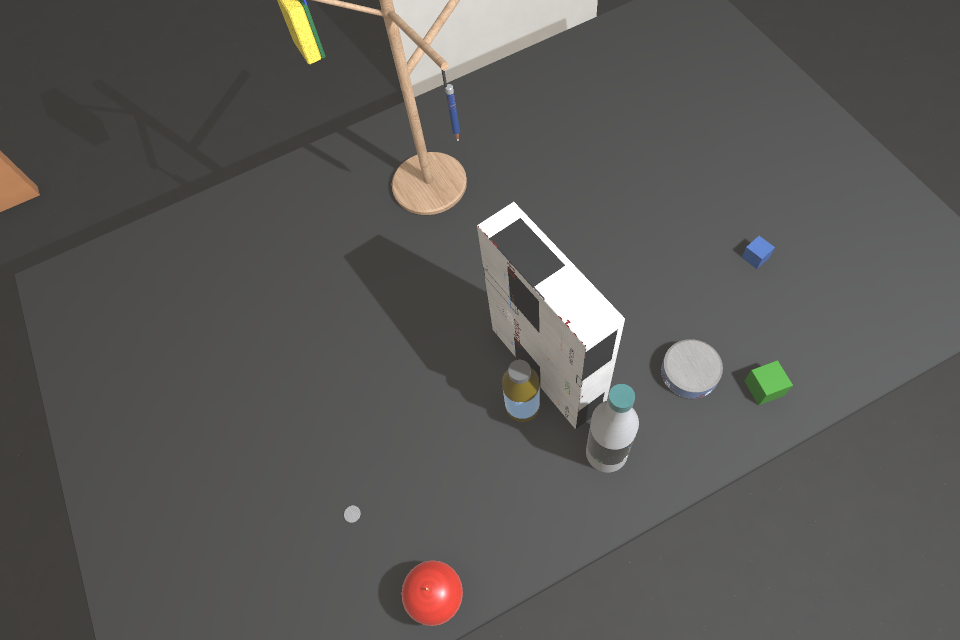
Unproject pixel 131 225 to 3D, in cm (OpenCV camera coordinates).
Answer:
(-63.9, -17.3, 128.0)

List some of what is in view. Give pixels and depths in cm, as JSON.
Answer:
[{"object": "block", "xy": [758, 252], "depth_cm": 110.9}, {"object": "pen", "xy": [452, 110], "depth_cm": 90.7}]

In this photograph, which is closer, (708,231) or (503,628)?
(708,231)

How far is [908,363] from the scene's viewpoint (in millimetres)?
1039

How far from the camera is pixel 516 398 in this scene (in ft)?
3.157

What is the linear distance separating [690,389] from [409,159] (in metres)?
0.644

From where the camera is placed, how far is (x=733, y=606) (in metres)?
1.554

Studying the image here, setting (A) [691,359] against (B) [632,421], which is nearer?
(B) [632,421]

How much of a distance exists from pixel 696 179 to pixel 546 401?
490mm

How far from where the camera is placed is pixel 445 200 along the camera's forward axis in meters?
1.229

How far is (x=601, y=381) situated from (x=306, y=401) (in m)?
0.466

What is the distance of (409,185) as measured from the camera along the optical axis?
1.250 metres

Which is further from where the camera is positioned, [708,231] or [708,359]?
[708,231]

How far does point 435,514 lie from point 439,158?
2.085ft

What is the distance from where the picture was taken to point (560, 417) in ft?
3.432

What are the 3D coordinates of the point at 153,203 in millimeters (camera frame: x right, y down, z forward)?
(-1038, -370, 2218)

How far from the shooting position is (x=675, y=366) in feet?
3.380

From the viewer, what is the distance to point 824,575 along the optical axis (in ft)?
5.140
